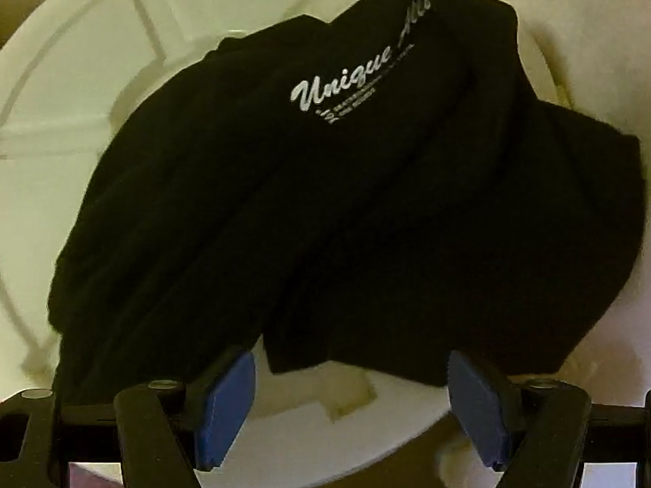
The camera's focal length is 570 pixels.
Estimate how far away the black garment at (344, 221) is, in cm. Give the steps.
True size ≈ 17.8 cm
Opposite edges: (334, 22), (352, 362)
Size in the image = sqrt((352 - 334)^2 + (362 - 22)^2) = 340 px
Distance = focal length * true size / size in the image = 570 * 17.8 / 340 = 29.8 cm
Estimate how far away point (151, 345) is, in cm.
27.1
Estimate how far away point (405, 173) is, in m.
0.28
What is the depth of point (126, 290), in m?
0.28
